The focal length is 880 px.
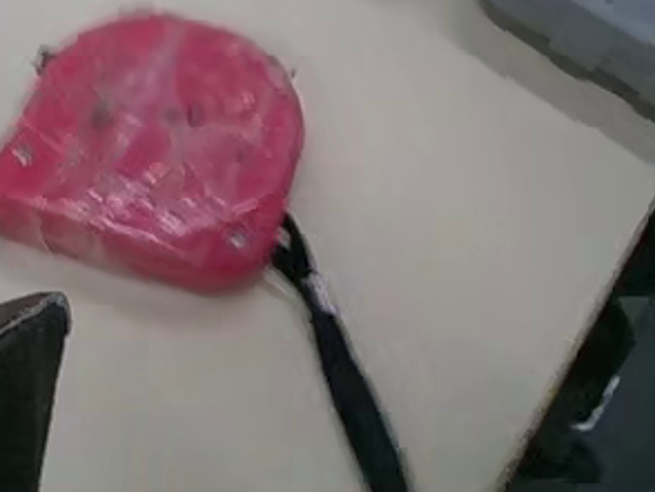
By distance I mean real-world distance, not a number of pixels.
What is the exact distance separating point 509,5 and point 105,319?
4.90 inches

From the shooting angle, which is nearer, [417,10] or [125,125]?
[125,125]

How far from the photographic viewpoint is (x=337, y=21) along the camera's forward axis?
0.717 feet

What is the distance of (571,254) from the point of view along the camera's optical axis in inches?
7.95

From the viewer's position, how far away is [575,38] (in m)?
0.214

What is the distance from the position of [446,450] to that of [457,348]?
0.022 metres

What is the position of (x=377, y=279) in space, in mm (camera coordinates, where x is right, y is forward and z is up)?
(11, 192, -7)

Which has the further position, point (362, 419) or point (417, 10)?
point (417, 10)

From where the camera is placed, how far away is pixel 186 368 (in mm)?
176

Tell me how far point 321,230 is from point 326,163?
0.017 m

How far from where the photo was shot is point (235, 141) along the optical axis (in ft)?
0.590

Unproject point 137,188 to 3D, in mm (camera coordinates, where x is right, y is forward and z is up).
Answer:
(-38, 171, 11)

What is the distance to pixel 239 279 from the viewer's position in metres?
0.177

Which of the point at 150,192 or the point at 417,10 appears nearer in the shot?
the point at 150,192

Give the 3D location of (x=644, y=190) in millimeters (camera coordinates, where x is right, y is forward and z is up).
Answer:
(77, 213, 13)

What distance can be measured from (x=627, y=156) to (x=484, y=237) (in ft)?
0.149

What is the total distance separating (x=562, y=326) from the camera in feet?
0.636

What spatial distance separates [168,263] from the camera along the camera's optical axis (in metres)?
0.171

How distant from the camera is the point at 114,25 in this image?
190 mm

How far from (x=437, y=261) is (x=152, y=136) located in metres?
0.068

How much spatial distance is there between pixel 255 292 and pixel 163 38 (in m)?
0.059
